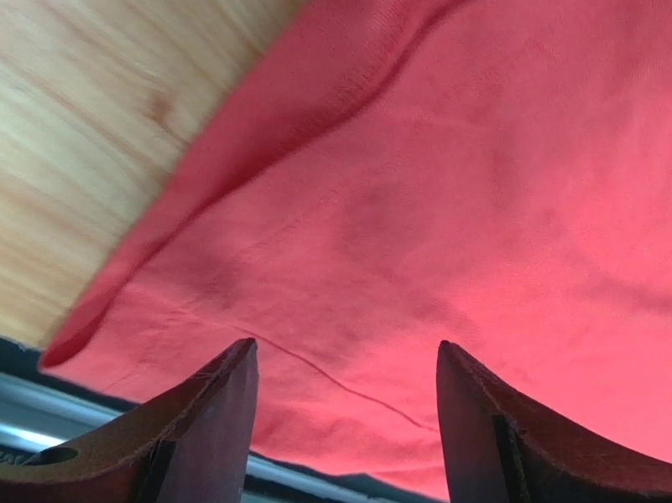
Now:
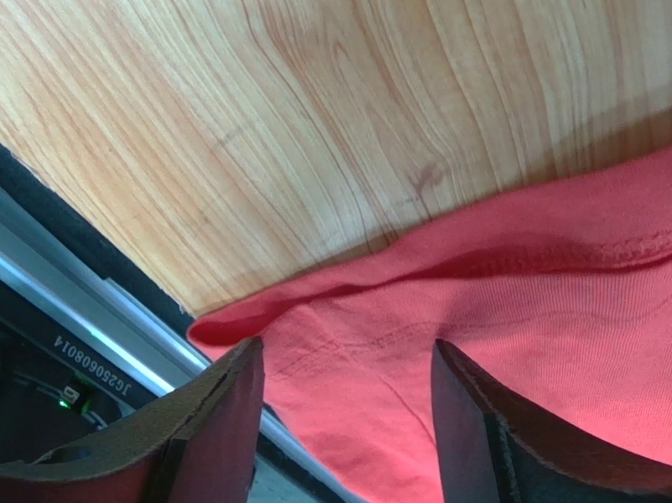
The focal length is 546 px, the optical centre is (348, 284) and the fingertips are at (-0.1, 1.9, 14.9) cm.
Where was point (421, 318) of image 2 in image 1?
[235, 247]
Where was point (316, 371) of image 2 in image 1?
[178, 348]
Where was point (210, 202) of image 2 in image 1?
out of view
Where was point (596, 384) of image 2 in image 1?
[419, 246]
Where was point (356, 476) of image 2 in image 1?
[276, 442]
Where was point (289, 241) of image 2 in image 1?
[80, 224]
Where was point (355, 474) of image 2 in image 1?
[274, 440]
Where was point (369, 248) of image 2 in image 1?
[153, 198]
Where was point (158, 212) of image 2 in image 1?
out of view
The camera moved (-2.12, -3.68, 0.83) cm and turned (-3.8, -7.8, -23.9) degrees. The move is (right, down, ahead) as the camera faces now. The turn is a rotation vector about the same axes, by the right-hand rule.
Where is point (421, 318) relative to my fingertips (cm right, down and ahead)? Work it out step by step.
Same point in image 1: (235, 247)
Lens distortion: small
With the camera's turn undone = (235, 247) rotated by (3.8, 7.8, 23.9) degrees = (340, 185)
Disparity in y = 185 - 318 = -133 px
Pixels from centre = 185 - 284 = -99 px
Depth = (focal length * move down - pixels from centre * move ahead) / disparity = (546 * (-3.68) - (-99) * 0.83) / (-133) = (-2009.28 - (-82.17)) / (-133) = -1927.11 / (-133) = 14.5 cm
Right of the camera = (x - centre x) * depth / focal length = (421 - 348) * 14.5 / 546 = 1.9 cm
Down from the camera = (y - centre y) * depth / focal length = (318 - 284) * 14.5 / 546 = 0.9 cm
From the fingertips = (right, down, depth) - fingertips = (1.9, 0.9, 14.5) - (-0.1, 1.9, 14.9) = (2.0, -1.0, -0.4) cm
Between the fingers? maybe
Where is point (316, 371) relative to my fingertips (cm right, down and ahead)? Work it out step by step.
Same point in image 1: (178, 348)
Lens distortion: small
With the camera's turn undone = (178, 348) rotated by (3.8, 7.8, 23.9) degrees = (251, 254)
Disparity in y = 254 - 371 = -117 px
Pixels from centre = 254 - 284 = -30 px
Depth = (focal length * move down - pixels from centre * move ahead) / disparity = (546 * (-3.68) - (-30) * 0.83) / (-117) = (-2009.28 - (-24.9)) / (-117) = -1984.38 / (-117) = 17.0 cm
Right of the camera = (x - centre x) * depth / focal length = (316 - 348) * 17.0 / 546 = -1.0 cm
Down from the camera = (y - centre y) * depth / focal length = (371 - 284) * 17.0 / 546 = 2.7 cm
From the fingertips = (right, down, depth) - fingertips = (-1.0, 2.7, 17.0) - (-0.1, 1.9, 14.9) = (-0.9, 0.8, 2.1) cm
Between the fingers? no
